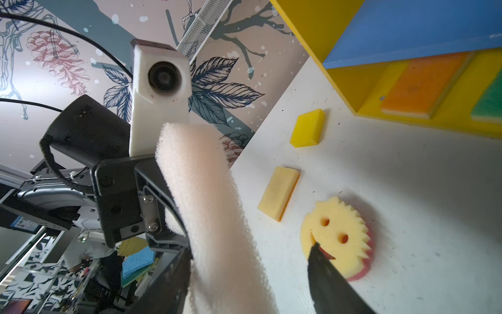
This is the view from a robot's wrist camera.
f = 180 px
Depth-wise, along the approach, the pale yellow sponge at (333, 226) lies in front of the fingers by 12.8 cm.
Measured left/right from the fingertips, the salmon sponge at (229, 288) sits 0.8 cm to the left.
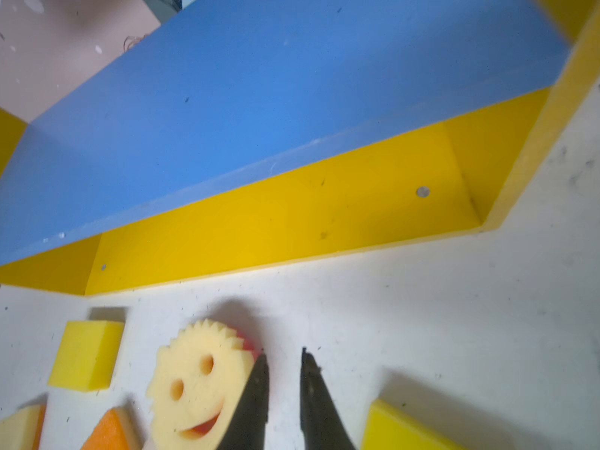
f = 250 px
Depth-wise, along the approach, the pale yellow sponge at (16, 433) lies in front of the fingers by 11.2 cm.
Measured left/right from the fingertips, the pale yellow sponge at (16, 433) sits 33.3 cm to the left.
